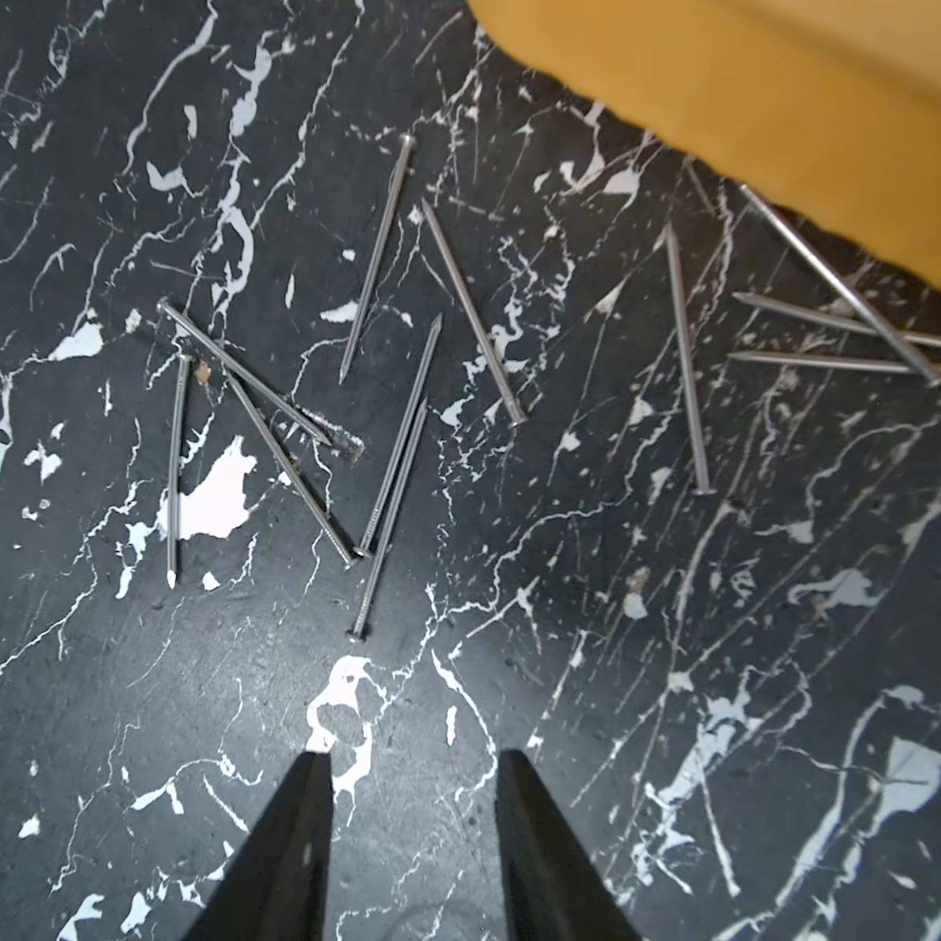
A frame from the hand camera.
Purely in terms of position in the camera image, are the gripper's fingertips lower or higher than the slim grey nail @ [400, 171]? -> lower
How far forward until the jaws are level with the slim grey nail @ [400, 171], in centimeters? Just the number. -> 13.0
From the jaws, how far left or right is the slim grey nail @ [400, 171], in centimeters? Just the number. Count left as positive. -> 0.6
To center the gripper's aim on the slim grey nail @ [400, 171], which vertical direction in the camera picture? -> up
